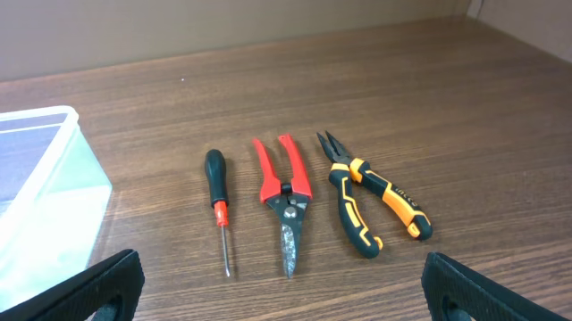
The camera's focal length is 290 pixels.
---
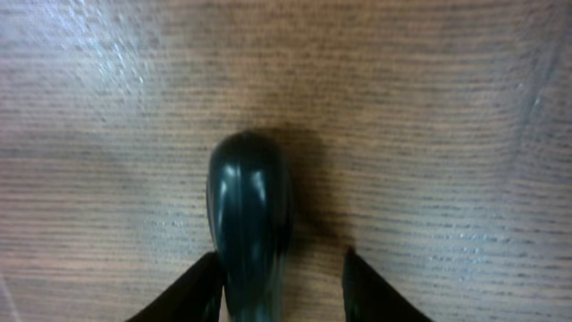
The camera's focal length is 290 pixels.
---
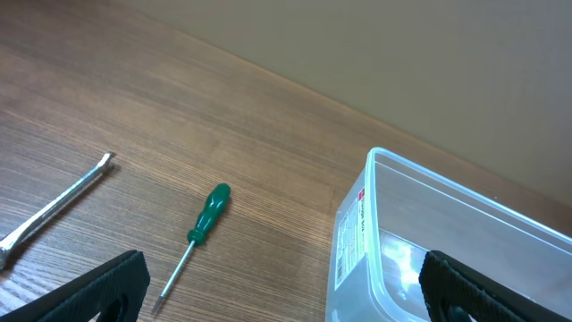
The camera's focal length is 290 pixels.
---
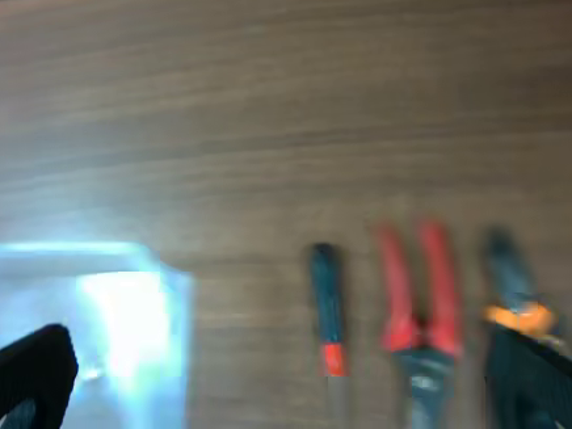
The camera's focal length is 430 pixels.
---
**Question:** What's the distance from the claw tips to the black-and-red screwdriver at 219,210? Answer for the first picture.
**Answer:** 18.7 centimetres

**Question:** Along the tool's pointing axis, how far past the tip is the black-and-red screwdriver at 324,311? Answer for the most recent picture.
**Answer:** 18.8 centimetres

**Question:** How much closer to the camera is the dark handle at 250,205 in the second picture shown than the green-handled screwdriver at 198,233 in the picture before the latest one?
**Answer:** 17.9 centimetres

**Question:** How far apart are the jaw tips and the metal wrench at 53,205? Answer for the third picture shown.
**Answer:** 22.9 centimetres

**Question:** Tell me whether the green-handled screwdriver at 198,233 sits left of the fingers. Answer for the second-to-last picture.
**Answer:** Yep

